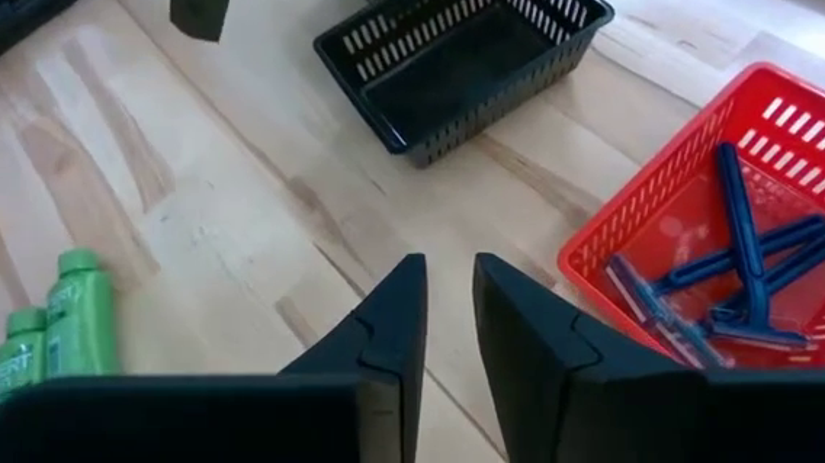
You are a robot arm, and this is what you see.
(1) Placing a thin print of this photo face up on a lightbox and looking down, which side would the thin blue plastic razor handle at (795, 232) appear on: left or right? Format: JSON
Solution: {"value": "right"}
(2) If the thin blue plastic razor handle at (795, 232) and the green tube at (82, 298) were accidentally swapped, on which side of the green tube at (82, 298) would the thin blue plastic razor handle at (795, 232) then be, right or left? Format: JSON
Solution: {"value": "left"}
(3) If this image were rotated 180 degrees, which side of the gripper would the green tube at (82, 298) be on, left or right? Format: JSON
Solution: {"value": "right"}
